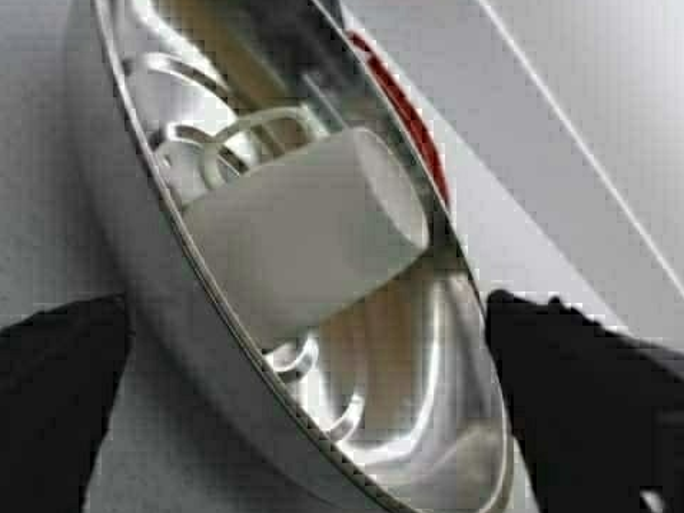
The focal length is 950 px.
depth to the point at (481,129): 94 centimeters.
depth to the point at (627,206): 109 centimeters.
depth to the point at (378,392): 42 centimeters.
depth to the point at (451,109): 90 centimeters.
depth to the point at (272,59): 45 centimeters.
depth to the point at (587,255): 114 centimeters.
